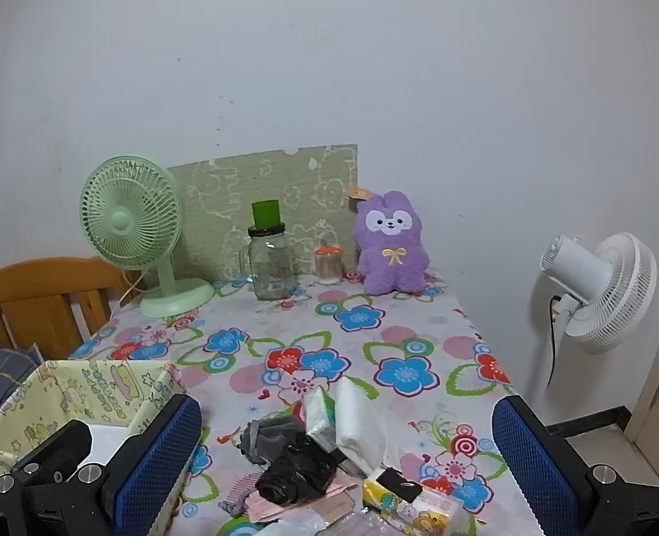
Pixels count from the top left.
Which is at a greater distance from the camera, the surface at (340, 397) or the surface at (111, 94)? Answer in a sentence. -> The farther one is the surface at (111, 94).
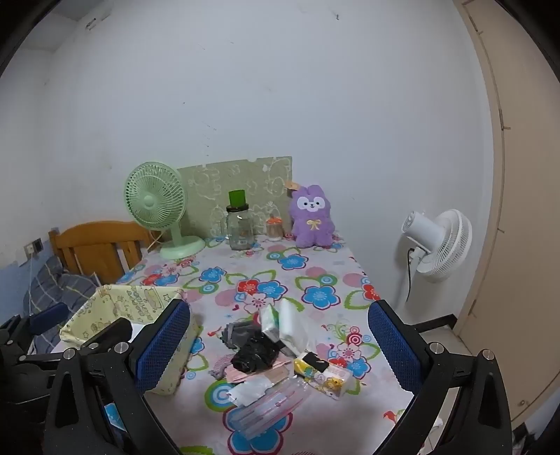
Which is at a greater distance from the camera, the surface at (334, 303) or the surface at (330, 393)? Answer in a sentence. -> The farther one is the surface at (334, 303).
